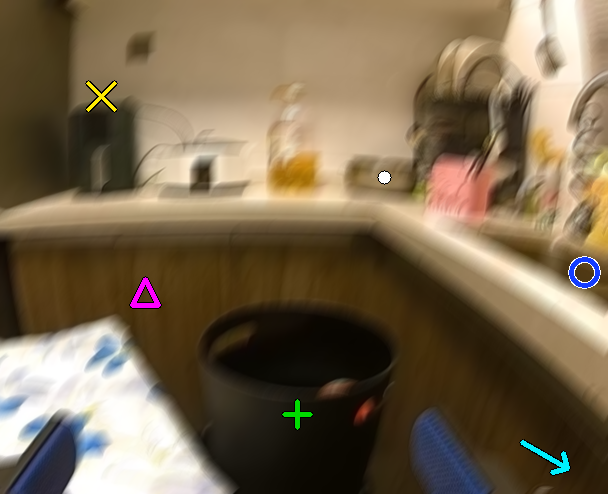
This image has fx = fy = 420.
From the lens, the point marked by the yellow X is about 134 cm away.
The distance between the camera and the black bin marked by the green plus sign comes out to 35 cm.
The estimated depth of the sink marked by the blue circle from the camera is 77 cm.
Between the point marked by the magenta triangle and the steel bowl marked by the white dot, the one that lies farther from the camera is the steel bowl marked by the white dot.
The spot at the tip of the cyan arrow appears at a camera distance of 31 cm.
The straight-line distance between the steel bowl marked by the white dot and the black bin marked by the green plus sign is 106 cm.
